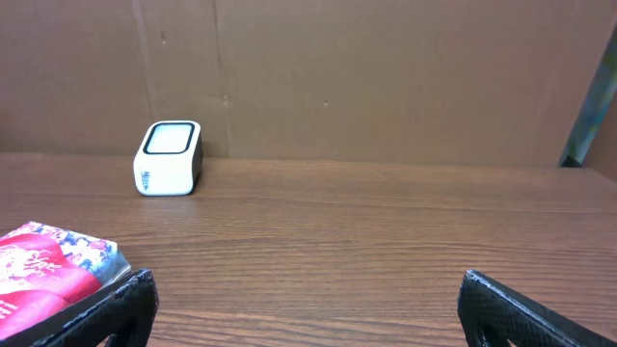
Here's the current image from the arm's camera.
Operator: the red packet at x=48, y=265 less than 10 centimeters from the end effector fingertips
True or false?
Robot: false
